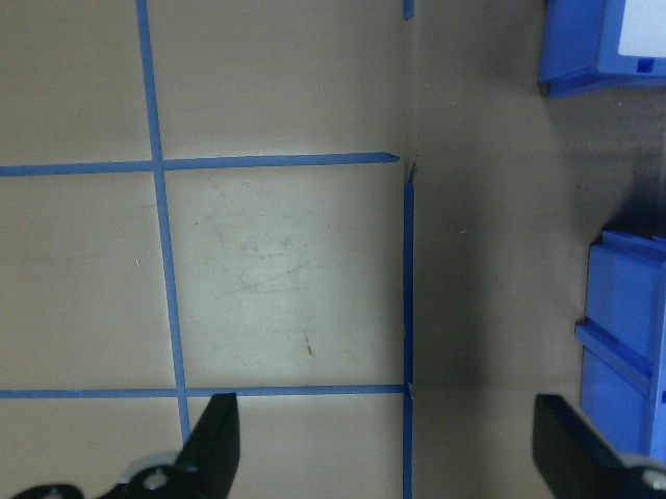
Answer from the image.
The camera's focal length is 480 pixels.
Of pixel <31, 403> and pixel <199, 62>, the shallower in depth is pixel <199, 62>.
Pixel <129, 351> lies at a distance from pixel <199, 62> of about 30.0 centimeters.
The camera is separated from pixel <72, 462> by 53.4 centimeters.
